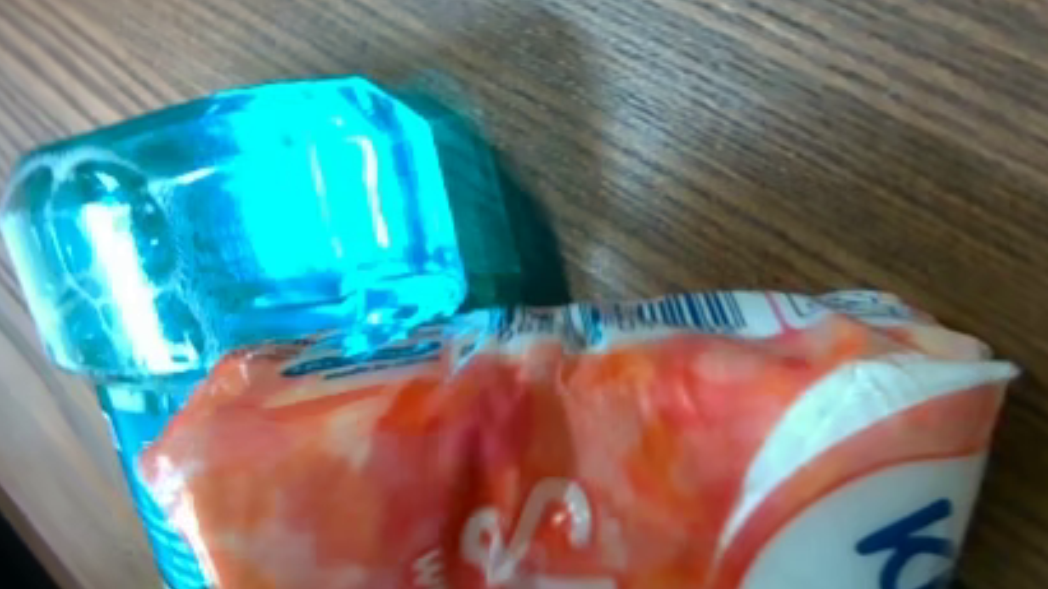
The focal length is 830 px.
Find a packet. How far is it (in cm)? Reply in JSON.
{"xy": [582, 501], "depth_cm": 6.7}
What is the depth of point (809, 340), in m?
0.07
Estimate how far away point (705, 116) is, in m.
0.09
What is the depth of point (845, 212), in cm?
8.6
